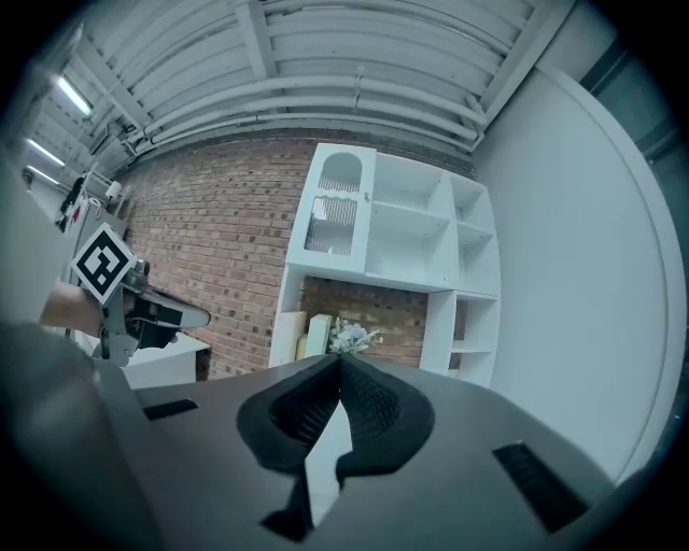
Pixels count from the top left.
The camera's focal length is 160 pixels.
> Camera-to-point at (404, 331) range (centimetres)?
approx. 86.1 centimetres
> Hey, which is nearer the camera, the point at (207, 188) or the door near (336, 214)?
the door near (336, 214)
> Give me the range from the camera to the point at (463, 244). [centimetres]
approx. 82.6 centimetres
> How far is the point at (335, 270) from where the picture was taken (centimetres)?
approx. 60.4 centimetres
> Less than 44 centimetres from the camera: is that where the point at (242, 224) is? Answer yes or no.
no
